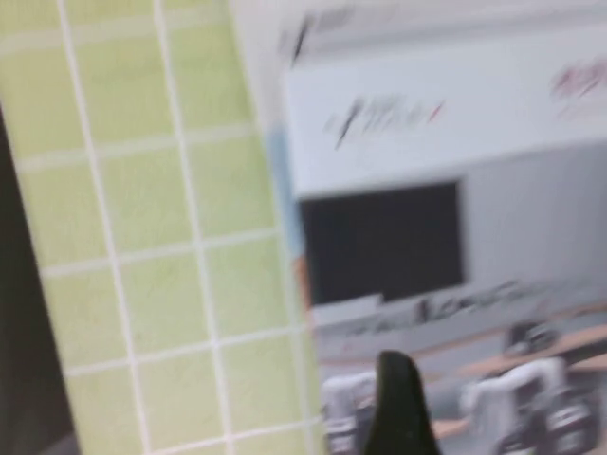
What is the true 3D distance from pixel (x=486, y=396) to pixel (x=47, y=263)?
[A] 22.7 centimetres
[B] 49.0 centimetres
[C] 10.5 centimetres
[D] 105.9 centimetres
A
camera to pixel (x=280, y=383) distance pls
[A] 29.3 centimetres
[B] 48.1 centimetres
A
How far is pixel (x=233, y=27) from where the picture was taken?
[A] 12.6 centimetres
[B] 55.5 centimetres
[C] 26.5 centimetres
C
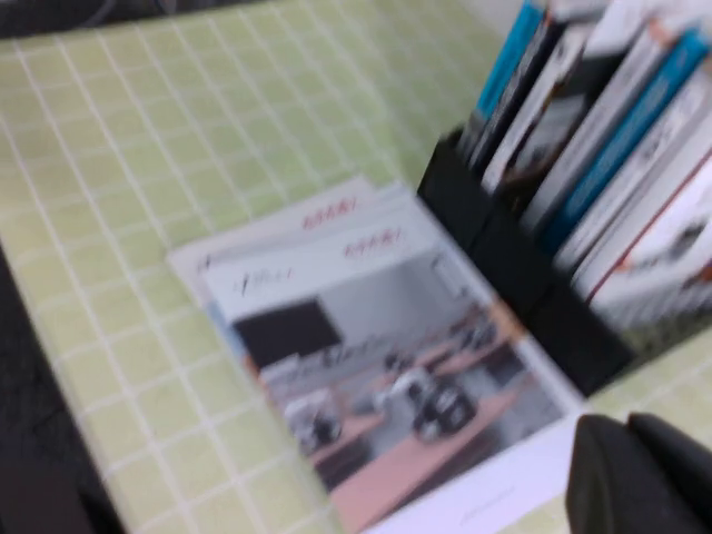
What is the true 3D distance from pixel (x=551, y=344) to pixel (x=323, y=342)?
[A] 7.9 centimetres
[B] 29.5 centimetres
[C] 19.0 centimetres
[D] 12.2 centimetres
C
camera to pixel (x=631, y=251) distance pls
[A] 47.8 centimetres
[B] 218.3 centimetres
[C] 102.1 centimetres
[D] 22.3 centimetres
A
How far is pixel (x=102, y=350) from where the picture was taken?
[A] 50.3 centimetres
[B] 23.7 centimetres
A
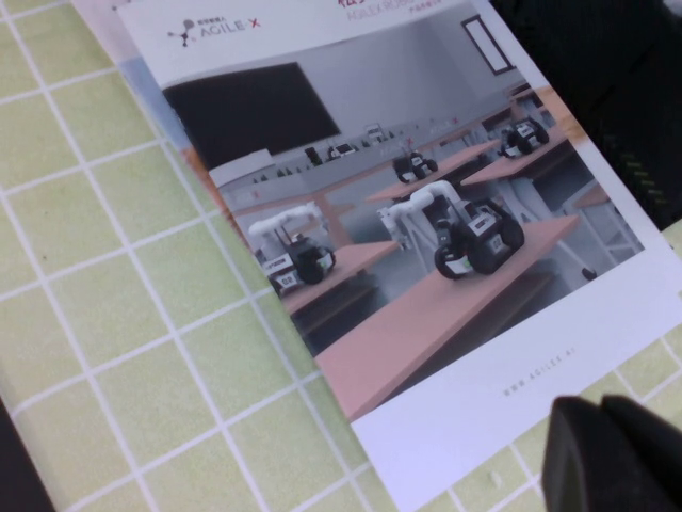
What is the true 3D distance from pixel (x=551, y=118) to pixel (x=214, y=233)?
[A] 45.7 centimetres
[B] 21.7 centimetres
B
camera to pixel (x=195, y=52) distance pls
[A] 35.1 centimetres
[B] 69.7 centimetres
[C] 17.7 centimetres
[D] 8.9 centimetres
A
How far is pixel (x=382, y=444) from where the picture was taken?
[A] 44.1 centimetres
[B] 19.4 centimetres
[C] 29.3 centimetres
C
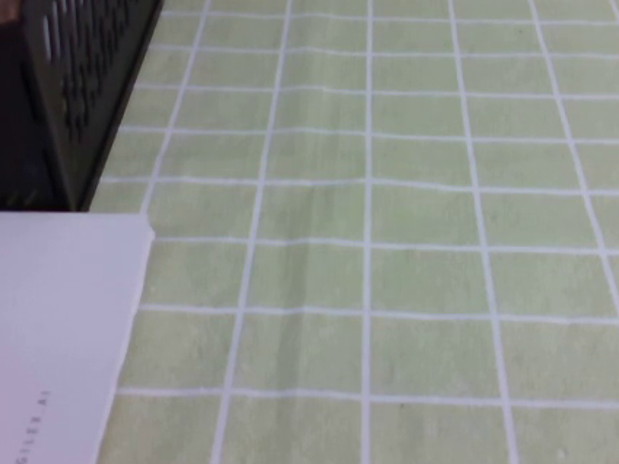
What is the true 3D distance from pixel (x=354, y=113) to pixel (x=25, y=263)?
[A] 25.3 centimetres
[B] 17.1 centimetres
[C] 11.6 centimetres
[D] 37.3 centimetres
B
camera to pixel (x=111, y=393) distance pls
[A] 10.1 centimetres
[B] 29.7 centimetres
[C] 17.3 centimetres
[D] 5.9 centimetres
B
How far is pixel (x=25, y=263) from where the picture was taken?
[A] 34.0 centimetres
[B] 17.7 centimetres
A
